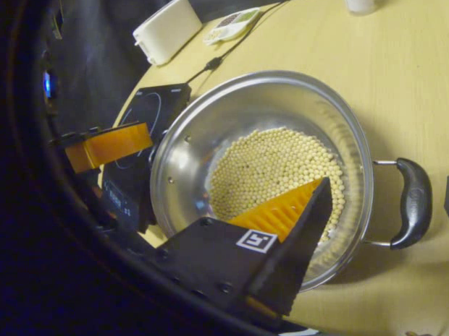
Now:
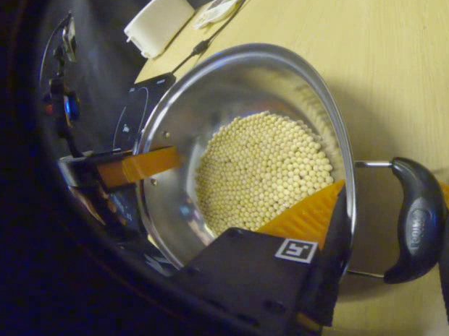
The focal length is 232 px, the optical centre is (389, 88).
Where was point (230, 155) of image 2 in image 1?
[248, 161]
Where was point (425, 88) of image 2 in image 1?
[417, 116]
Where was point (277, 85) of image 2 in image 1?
[296, 105]
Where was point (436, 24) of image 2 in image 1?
[428, 64]
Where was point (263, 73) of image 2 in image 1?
[285, 95]
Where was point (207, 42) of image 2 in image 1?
[219, 60]
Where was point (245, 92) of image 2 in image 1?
[265, 110]
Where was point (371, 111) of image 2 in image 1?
[373, 132]
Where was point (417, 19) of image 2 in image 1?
[413, 59]
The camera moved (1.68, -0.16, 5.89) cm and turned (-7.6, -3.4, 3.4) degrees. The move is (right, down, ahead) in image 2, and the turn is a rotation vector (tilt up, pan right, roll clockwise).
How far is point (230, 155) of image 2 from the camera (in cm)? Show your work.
Same point in image 1: (248, 161)
Lens distortion: too large to triangulate
Depth ~ 19.9 cm
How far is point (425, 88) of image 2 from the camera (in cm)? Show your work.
Same point in image 1: (417, 116)
Lens distortion: small
Without the rotation = (417, 116) rotated by (7.6, 3.4, -3.4) degrees = (432, 83)
Shift in x = 432 - 425 = 7 px, too small to triangulate
Depth ~ 21.9 cm
